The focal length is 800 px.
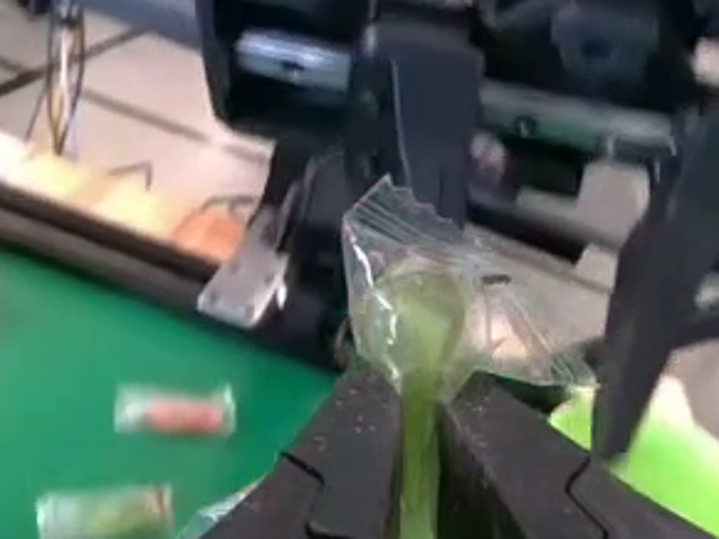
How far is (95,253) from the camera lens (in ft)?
2.101

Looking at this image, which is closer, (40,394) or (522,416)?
(522,416)

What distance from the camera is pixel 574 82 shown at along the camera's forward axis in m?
0.193

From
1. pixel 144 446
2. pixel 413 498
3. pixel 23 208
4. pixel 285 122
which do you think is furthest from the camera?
pixel 23 208

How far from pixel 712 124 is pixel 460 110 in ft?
0.174

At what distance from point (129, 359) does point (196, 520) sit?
14.6 cm

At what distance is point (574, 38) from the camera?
0.187 m

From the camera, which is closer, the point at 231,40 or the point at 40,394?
the point at 231,40

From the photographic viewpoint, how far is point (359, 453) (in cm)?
7.7

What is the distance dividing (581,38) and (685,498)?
39.8 centimetres

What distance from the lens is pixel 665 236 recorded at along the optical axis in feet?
0.559

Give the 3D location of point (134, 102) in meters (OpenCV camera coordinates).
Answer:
(-0.859, -0.637, 3.023)

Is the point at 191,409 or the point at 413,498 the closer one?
the point at 413,498

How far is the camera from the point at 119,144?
8.895ft

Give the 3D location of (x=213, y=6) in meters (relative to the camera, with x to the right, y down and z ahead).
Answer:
(-0.034, -0.061, 0.183)

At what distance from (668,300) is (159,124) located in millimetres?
2918

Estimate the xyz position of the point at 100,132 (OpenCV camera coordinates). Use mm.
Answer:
(-898, -475, 2737)

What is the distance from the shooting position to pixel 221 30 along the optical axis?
7.51 inches

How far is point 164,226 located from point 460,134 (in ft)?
1.938

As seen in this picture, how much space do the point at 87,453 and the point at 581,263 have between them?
1.993 ft

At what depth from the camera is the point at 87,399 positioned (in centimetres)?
52.3

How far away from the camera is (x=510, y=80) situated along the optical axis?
0.641 ft

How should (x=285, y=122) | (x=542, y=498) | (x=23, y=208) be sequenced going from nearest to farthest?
(x=542, y=498), (x=285, y=122), (x=23, y=208)
